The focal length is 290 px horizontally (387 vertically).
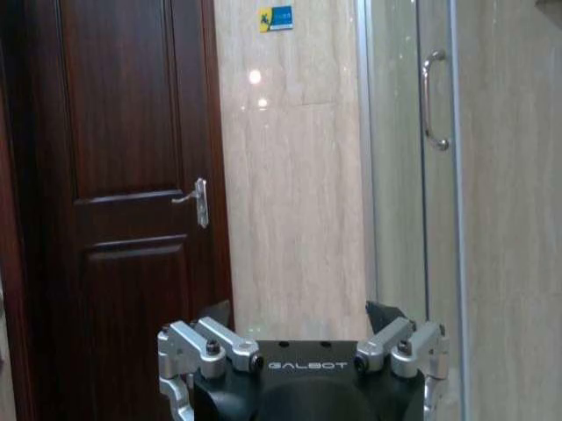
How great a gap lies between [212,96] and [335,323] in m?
0.780

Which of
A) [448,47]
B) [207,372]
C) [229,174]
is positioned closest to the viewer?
[207,372]

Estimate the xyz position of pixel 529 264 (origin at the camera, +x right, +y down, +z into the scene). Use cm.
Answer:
(97.3, 15.3, 113.3)

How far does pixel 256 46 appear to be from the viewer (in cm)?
105.0

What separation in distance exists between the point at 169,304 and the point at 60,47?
0.877 m

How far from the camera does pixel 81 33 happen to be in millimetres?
1122

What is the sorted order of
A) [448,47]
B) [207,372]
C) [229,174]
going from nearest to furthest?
[207,372], [448,47], [229,174]

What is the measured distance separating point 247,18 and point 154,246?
75.4cm

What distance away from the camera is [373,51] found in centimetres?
103.8

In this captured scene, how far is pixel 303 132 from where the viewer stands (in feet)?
3.495

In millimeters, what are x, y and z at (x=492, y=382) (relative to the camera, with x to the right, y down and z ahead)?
(822, 505, 1126)

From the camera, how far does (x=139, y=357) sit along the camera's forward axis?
117.0cm

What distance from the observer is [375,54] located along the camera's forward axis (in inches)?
41.08

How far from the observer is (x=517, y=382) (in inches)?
44.71

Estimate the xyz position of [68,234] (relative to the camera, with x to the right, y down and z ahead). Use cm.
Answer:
(-87.4, 6.4, 113.8)

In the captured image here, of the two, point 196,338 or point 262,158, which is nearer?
point 196,338

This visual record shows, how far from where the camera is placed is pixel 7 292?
1026 mm

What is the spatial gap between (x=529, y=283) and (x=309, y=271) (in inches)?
34.98

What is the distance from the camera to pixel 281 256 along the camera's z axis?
107.5cm

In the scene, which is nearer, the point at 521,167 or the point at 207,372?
the point at 207,372

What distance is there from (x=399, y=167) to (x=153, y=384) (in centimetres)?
118.0

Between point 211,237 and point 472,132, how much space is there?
1.049m

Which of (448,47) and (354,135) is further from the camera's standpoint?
(354,135)
